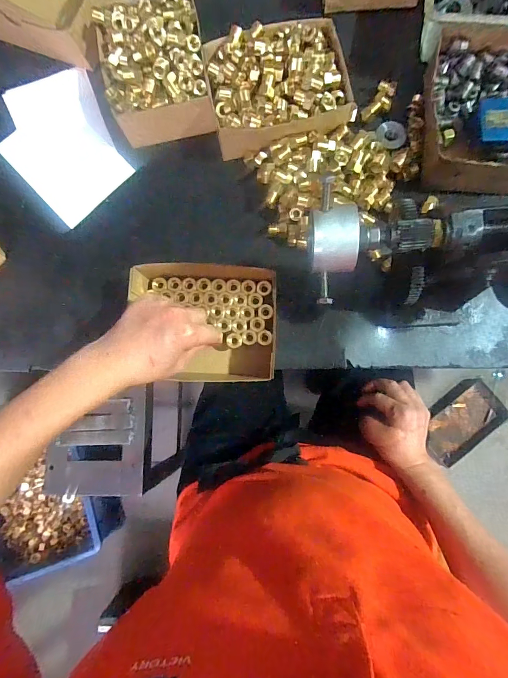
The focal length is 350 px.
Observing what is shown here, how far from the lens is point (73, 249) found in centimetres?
43.6

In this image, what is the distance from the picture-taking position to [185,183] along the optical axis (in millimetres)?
448

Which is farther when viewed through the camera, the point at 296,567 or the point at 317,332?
the point at 317,332

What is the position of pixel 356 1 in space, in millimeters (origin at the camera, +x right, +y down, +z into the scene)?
(128, -421, 437)

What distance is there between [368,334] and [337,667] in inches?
11.83

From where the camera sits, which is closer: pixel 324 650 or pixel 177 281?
pixel 324 650

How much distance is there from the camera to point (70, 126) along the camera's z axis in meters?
0.465

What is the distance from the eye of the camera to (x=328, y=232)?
0.233m

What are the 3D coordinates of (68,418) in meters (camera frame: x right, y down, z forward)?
(-0.157, 0.067, 0.295)

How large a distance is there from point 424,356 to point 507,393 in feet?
2.455

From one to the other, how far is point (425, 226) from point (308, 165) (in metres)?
0.200

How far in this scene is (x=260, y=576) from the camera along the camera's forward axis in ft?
0.814

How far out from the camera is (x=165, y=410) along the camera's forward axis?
104.4cm

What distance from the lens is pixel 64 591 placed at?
3.118 feet

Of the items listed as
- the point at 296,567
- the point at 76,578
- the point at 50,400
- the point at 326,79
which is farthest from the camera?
the point at 76,578

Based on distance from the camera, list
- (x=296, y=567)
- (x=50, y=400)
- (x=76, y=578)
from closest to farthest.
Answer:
(x=296, y=567), (x=50, y=400), (x=76, y=578)

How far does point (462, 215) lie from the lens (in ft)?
0.778

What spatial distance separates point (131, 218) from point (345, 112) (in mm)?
288

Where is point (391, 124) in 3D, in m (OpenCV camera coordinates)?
(0.165, -0.257, 0.420)

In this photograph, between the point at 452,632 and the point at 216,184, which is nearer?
the point at 452,632

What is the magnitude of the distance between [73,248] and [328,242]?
344 millimetres

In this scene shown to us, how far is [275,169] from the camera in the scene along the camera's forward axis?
401 mm

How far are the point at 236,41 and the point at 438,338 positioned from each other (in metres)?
0.410
